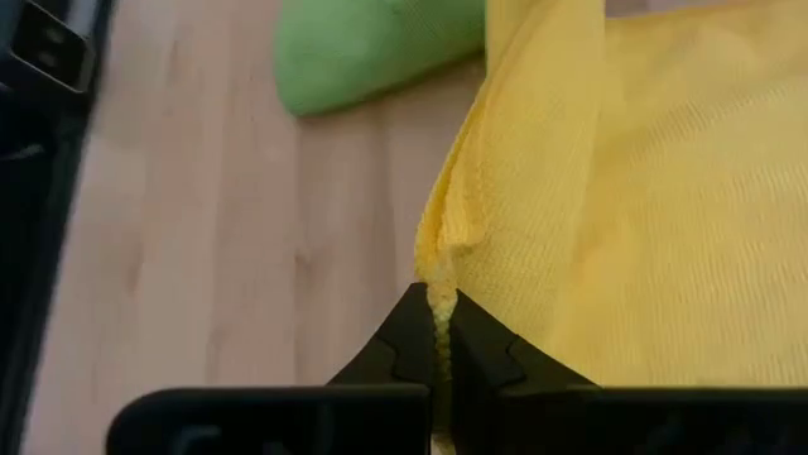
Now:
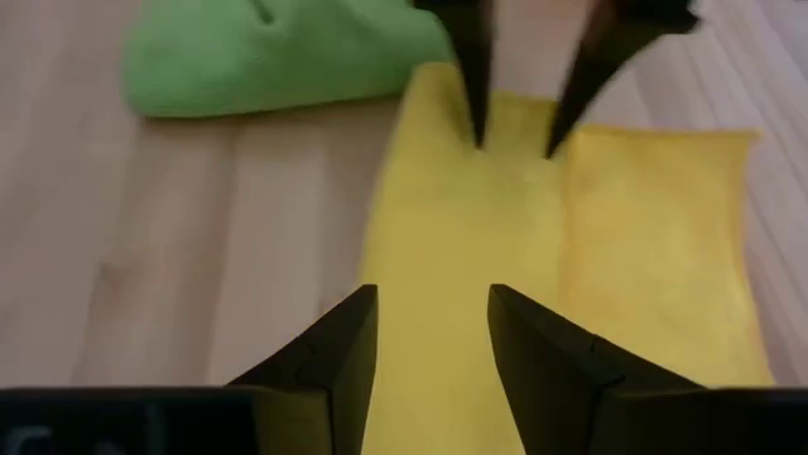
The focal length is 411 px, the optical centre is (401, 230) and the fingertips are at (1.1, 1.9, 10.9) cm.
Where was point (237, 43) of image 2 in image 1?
[367, 17]
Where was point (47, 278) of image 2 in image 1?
[258, 271]
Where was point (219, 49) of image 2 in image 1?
[344, 31]
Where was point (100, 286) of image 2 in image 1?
[298, 274]
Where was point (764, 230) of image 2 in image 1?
out of view
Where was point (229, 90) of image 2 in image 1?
[365, 72]
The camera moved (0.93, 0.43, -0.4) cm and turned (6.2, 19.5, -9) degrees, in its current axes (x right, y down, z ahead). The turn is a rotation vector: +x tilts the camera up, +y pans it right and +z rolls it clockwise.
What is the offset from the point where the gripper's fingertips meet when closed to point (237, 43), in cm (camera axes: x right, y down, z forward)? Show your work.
Match in image 1: (367, 17)
Lens distortion: small, but the shift is too small to rely on once the turn is undone
Depth by eye ≈ 19.7 cm
Right of the camera = (x - centre x) · depth / focal length = (237 - 401) · 19.7 / 411 = -7.9 cm
Down from the camera = (y - centre y) · depth / focal length = (43 - 230) · 19.7 / 411 = -9.0 cm
From the fingertips = (right, down, depth) - fingertips = (-7.9, -9.0, 19.7) - (1.1, 1.9, 10.9) = (-9.0, -10.9, 8.8) cm
Between the fingers? no
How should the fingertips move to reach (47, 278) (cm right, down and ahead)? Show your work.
Match in image 1: (258, 271)
Lens distortion: small, but the shift is too small to rely on once the turn is undone
Depth by eye ≈ 17.0 cm
Right of the camera ≈ -14.8 cm
Down from the camera ≈ 2.0 cm
From the fingertips = (right, down, depth) - fingertips = (-14.8, 2.0, 17.0) - (1.1, 1.9, 10.9) = (-15.9, 0.1, 6.1) cm
Between the fingers? no
